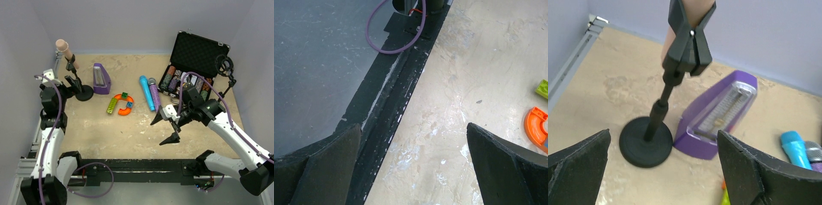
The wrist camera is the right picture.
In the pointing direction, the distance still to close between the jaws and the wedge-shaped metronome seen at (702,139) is 0.10m.
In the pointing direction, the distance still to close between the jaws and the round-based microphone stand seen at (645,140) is 0.11m.
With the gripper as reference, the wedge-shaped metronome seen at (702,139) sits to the right.
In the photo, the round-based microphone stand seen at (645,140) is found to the left of the gripper.
